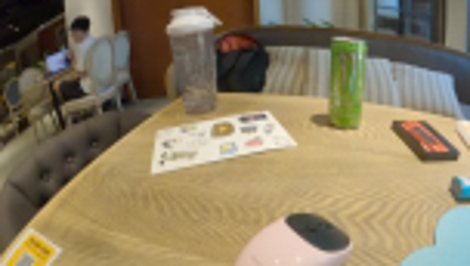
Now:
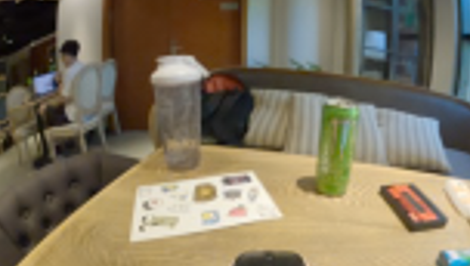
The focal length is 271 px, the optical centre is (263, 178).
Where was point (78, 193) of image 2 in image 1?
[99, 150]
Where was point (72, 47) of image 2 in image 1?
[82, 23]
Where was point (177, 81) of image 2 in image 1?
[192, 29]
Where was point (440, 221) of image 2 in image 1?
[452, 154]
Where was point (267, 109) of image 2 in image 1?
[282, 65]
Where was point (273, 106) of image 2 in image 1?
[288, 62]
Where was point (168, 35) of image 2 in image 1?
[179, 3]
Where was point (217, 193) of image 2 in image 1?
[235, 129]
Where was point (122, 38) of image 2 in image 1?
[132, 10]
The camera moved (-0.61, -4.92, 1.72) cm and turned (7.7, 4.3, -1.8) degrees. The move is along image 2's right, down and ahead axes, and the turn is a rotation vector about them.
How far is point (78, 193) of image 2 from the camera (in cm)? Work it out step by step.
In image 1: (99, 150)
Lens distortion: too large to triangulate
Depth ~ 67.6 cm
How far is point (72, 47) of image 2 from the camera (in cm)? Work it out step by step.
In image 1: (82, 23)
Lens distortion: too large to triangulate
Depth ~ 181.1 cm
